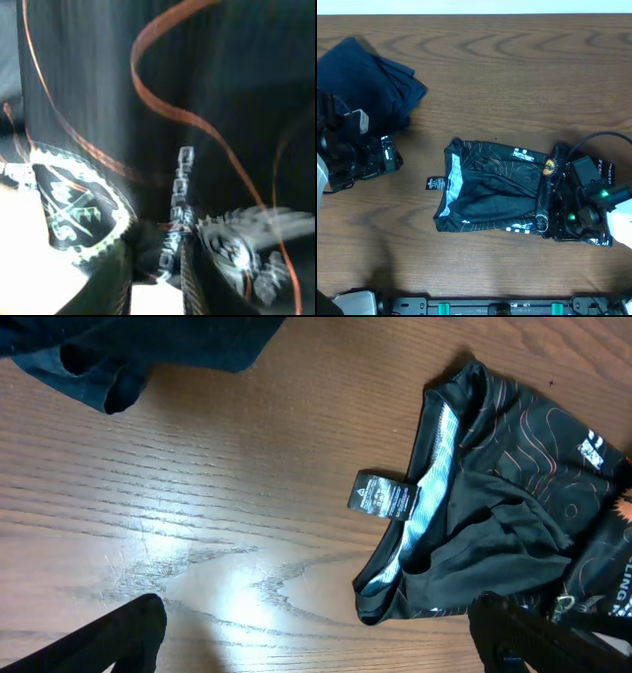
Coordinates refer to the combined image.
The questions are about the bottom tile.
Question: Is the black label @ (x=381, y=495) left or right of the robot hand?
Answer: Right

Question: how far ahead along the gripper direction is the black label @ (x=381, y=495)
Answer: 15 cm

